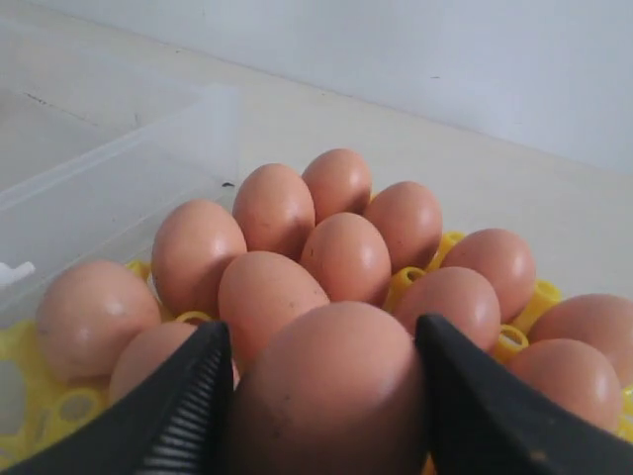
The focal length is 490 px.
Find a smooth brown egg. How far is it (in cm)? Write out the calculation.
Position in the image: (346, 254)
Opposite edges: (320, 224), (383, 300)
Apparent span = √((383 − 320)² + (300 − 224)²) = 99 px
Actual span ≈ 4.2 cm
Distance from the camera = focal length × actual span ÷ apparent span = 490 × 4.2 ÷ 99 = 20.8 cm
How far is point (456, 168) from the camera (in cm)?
41.8
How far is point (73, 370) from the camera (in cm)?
16.0
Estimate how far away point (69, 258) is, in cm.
26.7
